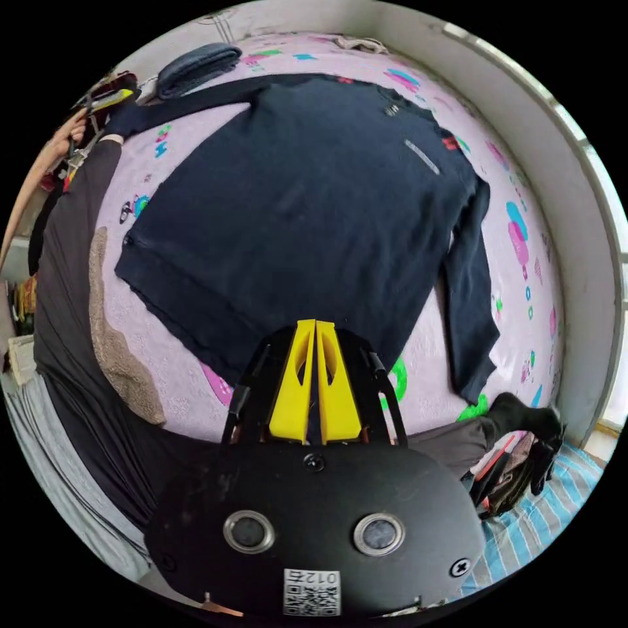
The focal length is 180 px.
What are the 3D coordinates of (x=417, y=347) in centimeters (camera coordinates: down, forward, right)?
(6.5, 39.2, 25.0)

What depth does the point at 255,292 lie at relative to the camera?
0.334m

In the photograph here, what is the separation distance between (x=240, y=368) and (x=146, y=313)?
25.6 centimetres

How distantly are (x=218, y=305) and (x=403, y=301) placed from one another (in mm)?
380

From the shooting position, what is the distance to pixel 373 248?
36.0 cm

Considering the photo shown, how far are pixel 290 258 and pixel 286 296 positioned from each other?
2.95 inches

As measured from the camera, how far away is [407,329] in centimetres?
37.1

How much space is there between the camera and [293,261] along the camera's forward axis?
0.341 metres

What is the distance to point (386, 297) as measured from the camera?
0.365 metres

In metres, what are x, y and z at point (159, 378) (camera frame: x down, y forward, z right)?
(0.132, 0.320, -0.343)

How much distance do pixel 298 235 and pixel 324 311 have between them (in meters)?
0.158

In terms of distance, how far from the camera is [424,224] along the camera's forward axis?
1.228ft

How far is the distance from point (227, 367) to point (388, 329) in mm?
337

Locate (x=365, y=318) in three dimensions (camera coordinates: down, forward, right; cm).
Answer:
(-0.3, 36.2, 10.8)

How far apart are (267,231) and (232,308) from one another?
0.164 m

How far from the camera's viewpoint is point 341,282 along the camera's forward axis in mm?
354

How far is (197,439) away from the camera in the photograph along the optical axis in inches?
12.99

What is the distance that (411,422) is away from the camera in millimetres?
399
